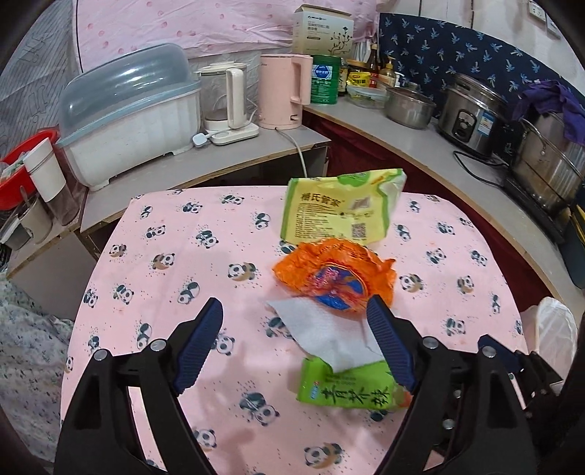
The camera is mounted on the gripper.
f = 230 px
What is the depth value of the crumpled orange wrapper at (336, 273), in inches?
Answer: 9.4 inches
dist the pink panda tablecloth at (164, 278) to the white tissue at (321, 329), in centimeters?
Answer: 20.5 centimeters
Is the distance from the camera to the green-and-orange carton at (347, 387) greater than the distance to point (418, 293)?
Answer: no
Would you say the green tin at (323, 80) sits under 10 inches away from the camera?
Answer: no
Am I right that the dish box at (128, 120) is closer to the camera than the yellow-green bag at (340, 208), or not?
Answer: no
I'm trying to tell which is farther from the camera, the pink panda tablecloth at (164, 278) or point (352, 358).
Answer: the pink panda tablecloth at (164, 278)
